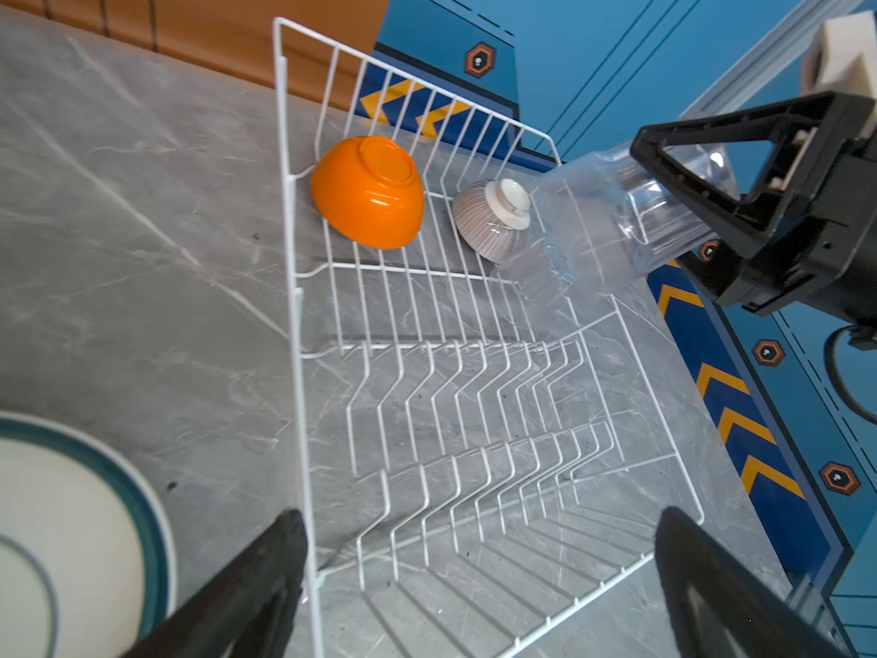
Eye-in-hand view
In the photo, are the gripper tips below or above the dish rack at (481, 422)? The gripper tips appear below the dish rack at (481, 422) in the photo.
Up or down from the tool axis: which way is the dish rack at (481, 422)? For pointing at the dish rack at (481, 422), the required vertical shift in the gripper's own frame is down.
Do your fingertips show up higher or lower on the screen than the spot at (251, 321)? In the shot, the fingertips appear lower than the spot at (251, 321).
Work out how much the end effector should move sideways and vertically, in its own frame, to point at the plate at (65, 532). To line the gripper up with the plate at (65, 532) in its own frame, it should move 20.8 centimetres to the left and 8.9 centimetres down.
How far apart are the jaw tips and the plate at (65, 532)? The distance separating the plate at (65, 532) from the fingertips is 23.5 centimetres.
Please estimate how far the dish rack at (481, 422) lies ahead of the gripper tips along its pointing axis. Ignoring sideways offset, the dish rack at (481, 422) is ahead of the fingertips along the approach axis by 24.0 centimetres.
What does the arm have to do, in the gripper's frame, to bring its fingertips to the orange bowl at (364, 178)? In the end effector's own frame, reaching the orange bowl at (364, 178) takes a move of 10.5 centimetres to the left, 3.7 centimetres up and 30.0 centimetres forward.
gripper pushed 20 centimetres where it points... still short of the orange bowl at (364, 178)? Yes.
